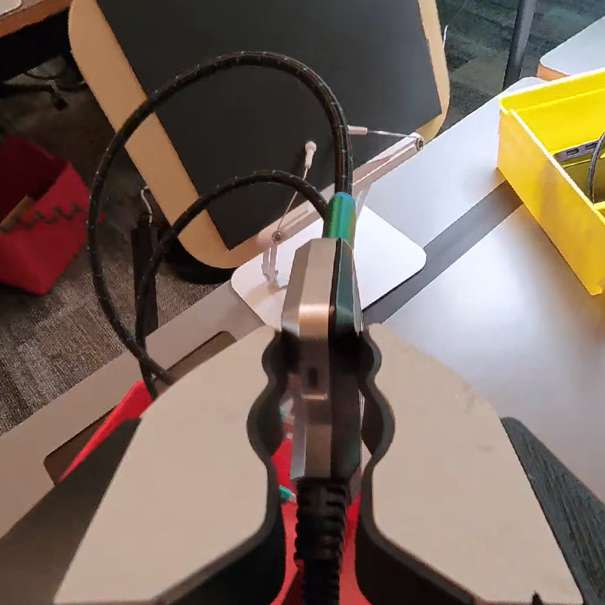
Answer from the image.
The camera sees point (91, 360) at a depth of 1.539 m.
Along the camera's viewing axis, point (17, 592) is 0.061 m out.
Point (559, 180) and point (17, 592) sit about 0.637 m from each other.
Out of point (559, 180) and point (53, 591), the one further from the camera is point (559, 180).
Point (300, 57) appears at a camera distance of 0.467 m.
From where the picture was taken, point (49, 264) is about 1.722 m away.
